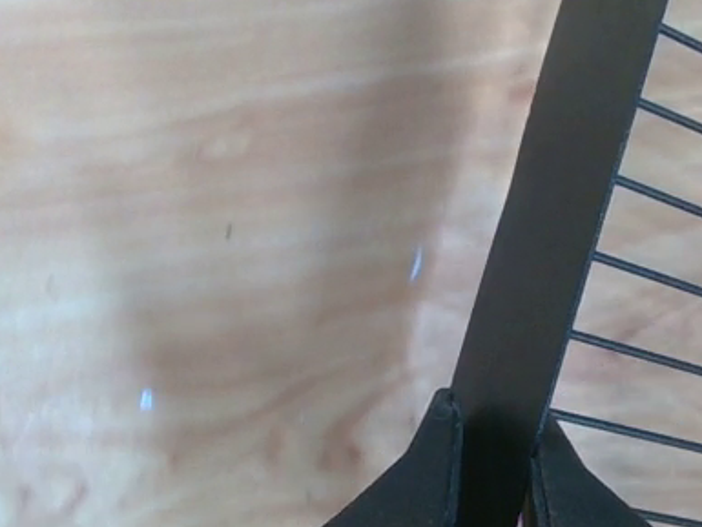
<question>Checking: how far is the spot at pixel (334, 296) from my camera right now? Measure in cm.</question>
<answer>That's 17.9cm.</answer>
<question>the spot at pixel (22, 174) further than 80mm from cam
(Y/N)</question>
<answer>Y</answer>
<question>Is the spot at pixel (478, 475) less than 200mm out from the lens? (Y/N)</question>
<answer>Y</answer>
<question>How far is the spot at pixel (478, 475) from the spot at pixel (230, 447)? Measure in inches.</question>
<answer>Roughly 2.7in.</answer>
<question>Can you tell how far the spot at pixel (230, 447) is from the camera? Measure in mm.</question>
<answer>That's 175mm.</answer>
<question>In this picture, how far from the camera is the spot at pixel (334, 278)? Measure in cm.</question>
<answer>Its depth is about 17.9cm.</answer>
